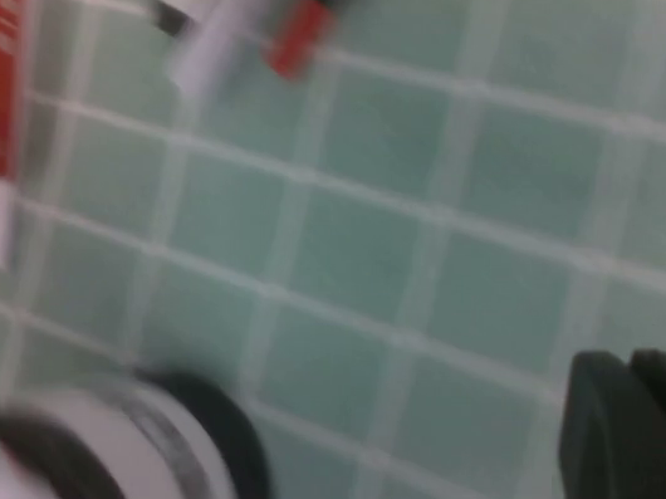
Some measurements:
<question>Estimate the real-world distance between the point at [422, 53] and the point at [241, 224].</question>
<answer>8.4 cm</answer>
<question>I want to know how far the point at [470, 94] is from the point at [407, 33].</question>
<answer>2.9 cm</answer>
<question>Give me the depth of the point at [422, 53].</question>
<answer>24.7 cm</answer>
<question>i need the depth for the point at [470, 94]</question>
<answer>24.2 cm</answer>
